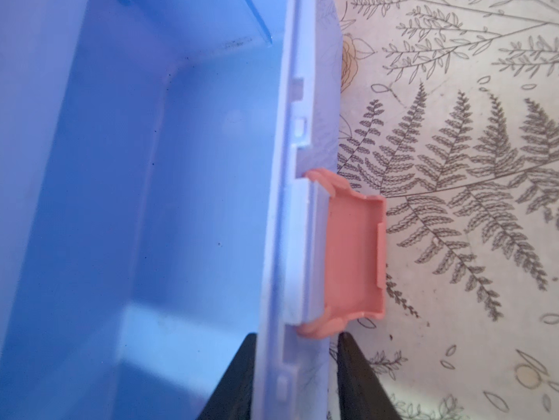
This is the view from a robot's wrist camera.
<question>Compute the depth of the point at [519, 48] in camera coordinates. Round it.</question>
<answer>11 cm.</answer>
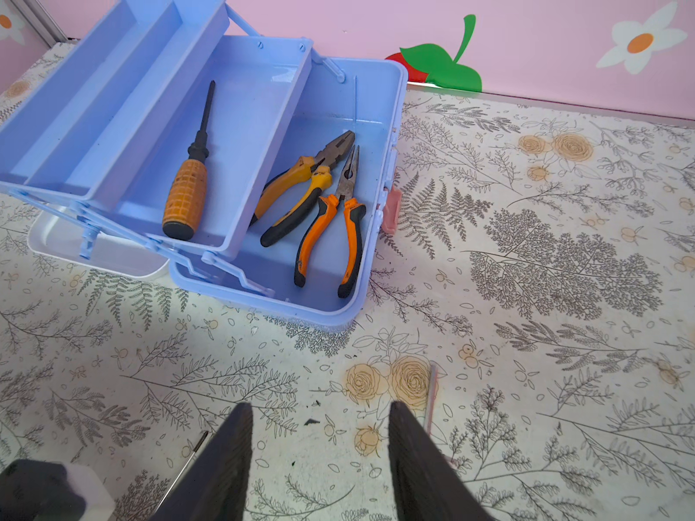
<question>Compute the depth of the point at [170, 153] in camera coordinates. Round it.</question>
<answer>25 cm.</answer>
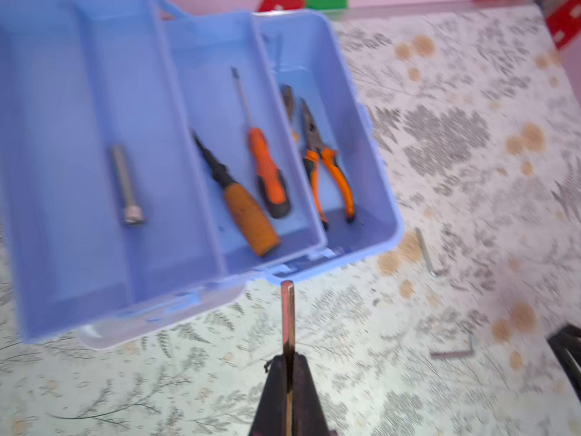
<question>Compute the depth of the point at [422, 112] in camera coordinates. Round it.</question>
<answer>38 cm.</answer>
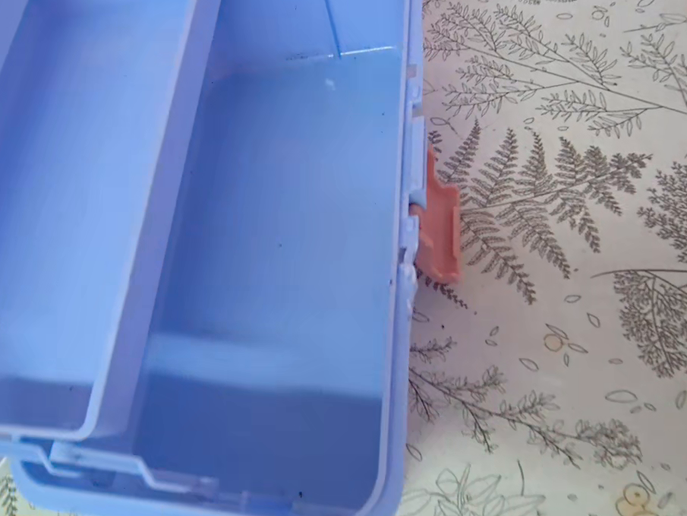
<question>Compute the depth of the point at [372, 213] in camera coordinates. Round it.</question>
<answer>28 cm.</answer>
